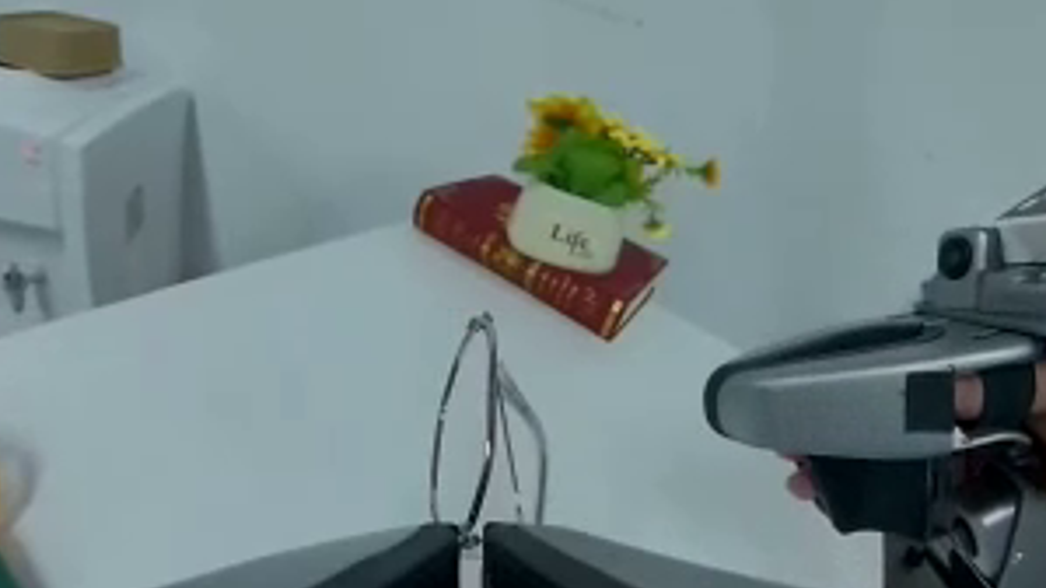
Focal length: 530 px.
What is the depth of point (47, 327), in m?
0.338
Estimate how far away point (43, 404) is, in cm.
28.2
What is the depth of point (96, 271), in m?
0.519
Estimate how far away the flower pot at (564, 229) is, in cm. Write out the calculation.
True size ≈ 11.5 cm
Edge pixels: (513, 213), (616, 248)
Size in the image = sqrt((616 - 513)^2 + (248 - 213)^2) = 109 px
Depth = focal length * true size / size in the image = 530 * 11.5 / 109 = 55.9 cm
